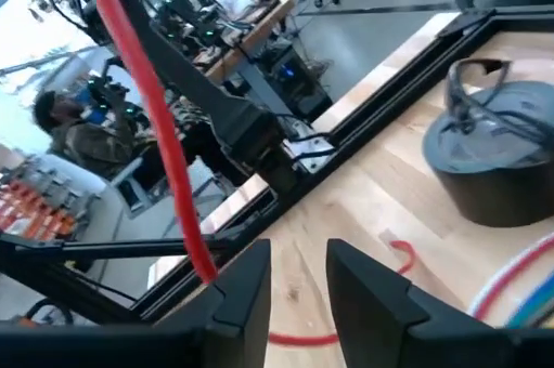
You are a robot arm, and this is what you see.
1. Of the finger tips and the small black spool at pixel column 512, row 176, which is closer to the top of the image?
The small black spool at pixel column 512, row 176
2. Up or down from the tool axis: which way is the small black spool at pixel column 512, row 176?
down
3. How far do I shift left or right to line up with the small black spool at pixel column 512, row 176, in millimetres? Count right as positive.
+167
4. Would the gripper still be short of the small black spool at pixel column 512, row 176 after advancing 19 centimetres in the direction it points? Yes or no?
No
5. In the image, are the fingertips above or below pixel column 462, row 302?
Above
